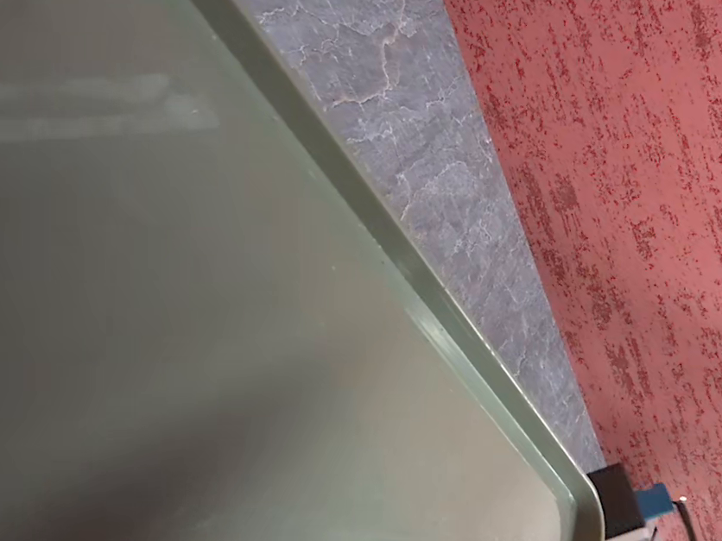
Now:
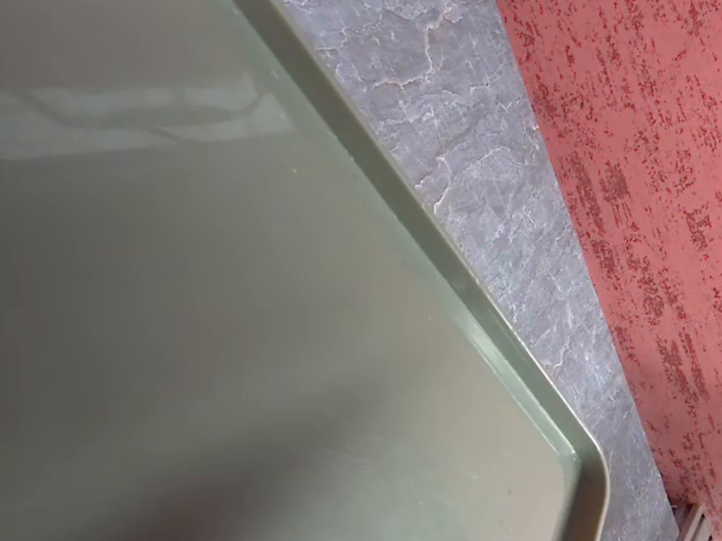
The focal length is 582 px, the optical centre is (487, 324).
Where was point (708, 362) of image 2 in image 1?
[653, 365]
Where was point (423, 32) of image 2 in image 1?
[379, 47]
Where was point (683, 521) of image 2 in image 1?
hidden
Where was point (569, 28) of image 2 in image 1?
[520, 43]
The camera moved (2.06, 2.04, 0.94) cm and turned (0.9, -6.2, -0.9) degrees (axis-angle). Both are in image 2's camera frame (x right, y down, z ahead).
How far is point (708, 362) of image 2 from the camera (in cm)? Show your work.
In image 1: (653, 365)
Lens distortion: small
Without the rotation = (653, 365) rotated by (-0.9, 6.2, 0.9) degrees = (723, 379)
Disparity in y = 379 - 362 = 17 px
Pixels from centre = 379 - 324 = 55 px
Depth = (focal length * move down - pixels from centre * move ahead) / disparity = (582 * 2.04 - 55 * 0.94) / 17 = (1187.28 - 51.7) / 17 = 1135.58 / 17 = 66.8 cm
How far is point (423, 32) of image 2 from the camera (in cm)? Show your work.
In image 1: (379, 47)
Lens distortion: small, but non-square pixels can throw off triangulation
Depth ~ 50.7 cm
